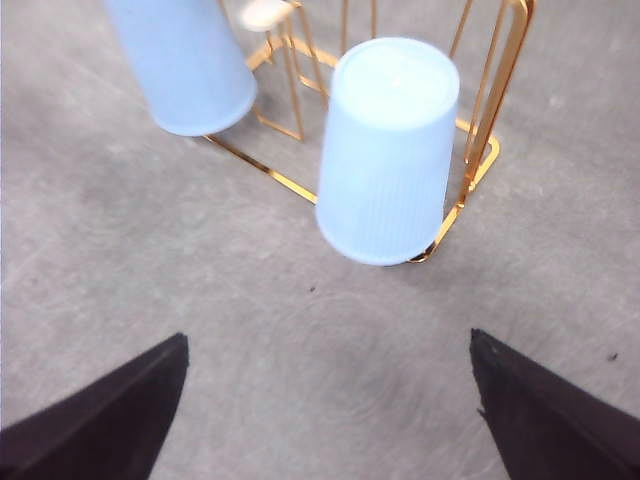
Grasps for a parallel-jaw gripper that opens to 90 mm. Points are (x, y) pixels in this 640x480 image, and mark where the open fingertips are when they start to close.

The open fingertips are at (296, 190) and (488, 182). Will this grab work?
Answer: No

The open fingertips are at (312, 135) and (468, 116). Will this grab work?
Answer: Yes

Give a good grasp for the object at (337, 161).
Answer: [[306, 137], [475, 145]]

